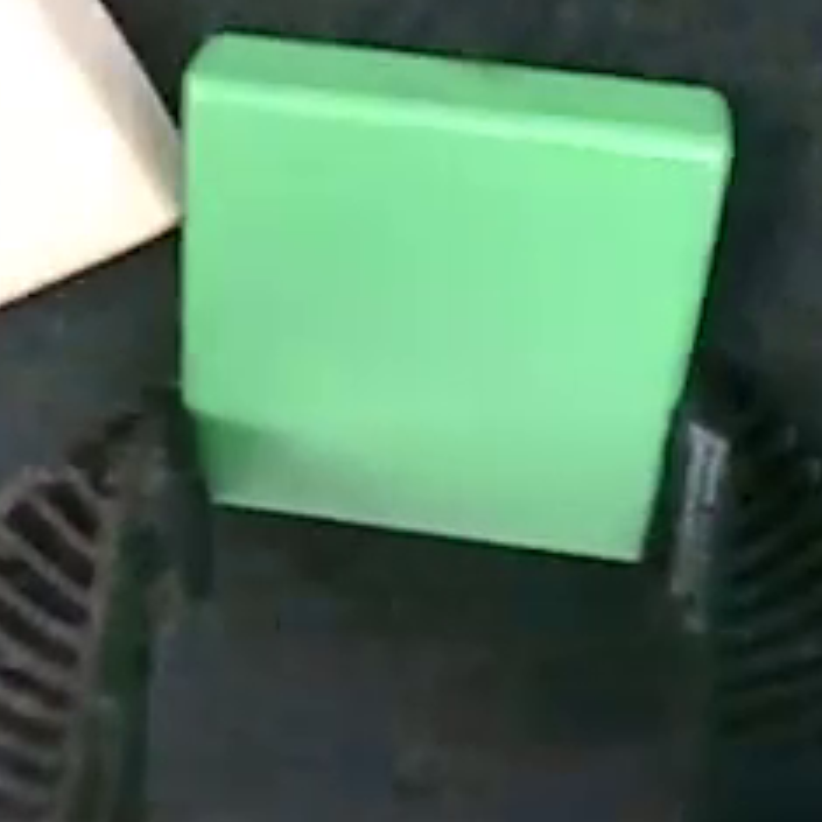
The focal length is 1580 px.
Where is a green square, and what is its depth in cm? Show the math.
Pixel: (442, 257)
Opposite edges: (186, 269), (693, 327)
Apparent span = sqrt((693 - 186)^2 + (327 - 269)^2) = 510 px
True span ≈ 3.6 cm
Depth = focal length * true span / apparent span = 1580 * 3.6 / 510 = 11.2 cm
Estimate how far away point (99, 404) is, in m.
0.127
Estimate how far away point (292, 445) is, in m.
0.119
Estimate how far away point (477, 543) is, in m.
0.132
